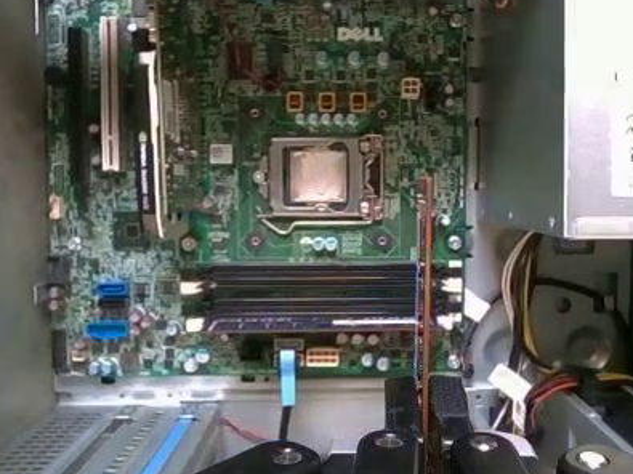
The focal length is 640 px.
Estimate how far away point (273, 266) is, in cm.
37.2
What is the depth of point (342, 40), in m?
0.372
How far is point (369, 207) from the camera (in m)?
0.376
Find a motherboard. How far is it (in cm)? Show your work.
Location: (260, 148)
Edges: (50, 168), (465, 168)
Span in pixels = 465 - 50 = 415 px
Physical span ≈ 24.4 cm
Depth = focal length × physical span / span in pixels = 640 × 24.4 / 415 = 37.6 cm
